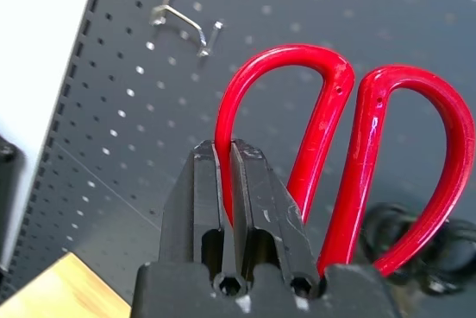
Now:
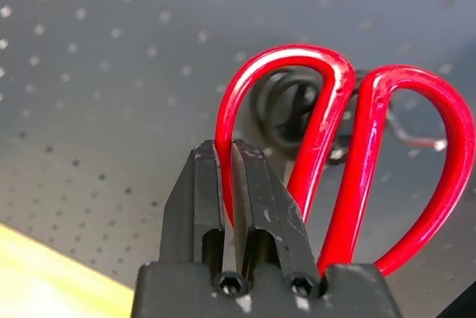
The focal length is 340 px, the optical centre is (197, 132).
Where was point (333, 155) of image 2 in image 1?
[433, 289]
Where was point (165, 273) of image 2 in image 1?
on the gripper
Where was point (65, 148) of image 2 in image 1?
hidden
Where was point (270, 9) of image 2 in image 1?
[384, 158]
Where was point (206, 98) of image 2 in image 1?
[317, 215]
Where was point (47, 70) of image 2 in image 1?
hidden
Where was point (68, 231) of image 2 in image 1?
hidden
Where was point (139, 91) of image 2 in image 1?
hidden
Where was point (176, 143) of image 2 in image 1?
hidden
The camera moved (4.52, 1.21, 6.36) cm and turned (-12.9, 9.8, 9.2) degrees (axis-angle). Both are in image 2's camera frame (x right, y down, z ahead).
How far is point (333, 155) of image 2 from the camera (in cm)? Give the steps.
In image 1: (433, 289)
Lens distortion: too large to triangulate
Estimated depth: about 17.5 cm
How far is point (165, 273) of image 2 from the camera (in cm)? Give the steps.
In image 1: it moves with the camera, so can't triangulate
Estimated depth: about 6.0 cm
